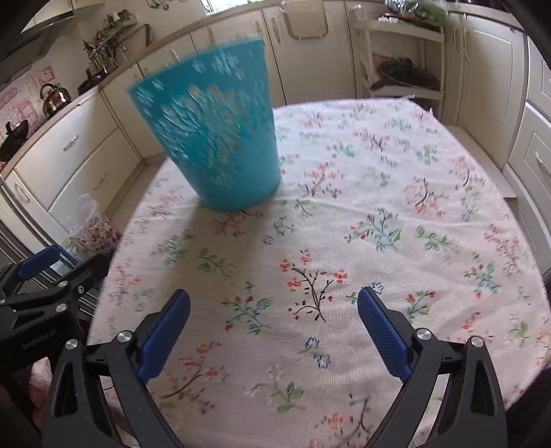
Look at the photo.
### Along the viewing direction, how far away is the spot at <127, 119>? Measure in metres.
1.112 m or so.

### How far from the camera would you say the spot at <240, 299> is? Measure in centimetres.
Roughly 15.9 cm from the viewpoint.

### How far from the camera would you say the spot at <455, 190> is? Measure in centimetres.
The spot at <455, 190> sits about 17.3 cm away.

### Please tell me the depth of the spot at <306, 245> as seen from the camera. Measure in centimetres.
About 17.9 cm from the camera.

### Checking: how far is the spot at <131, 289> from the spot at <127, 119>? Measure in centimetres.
roughly 150.7 cm

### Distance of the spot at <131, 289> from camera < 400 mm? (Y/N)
Y

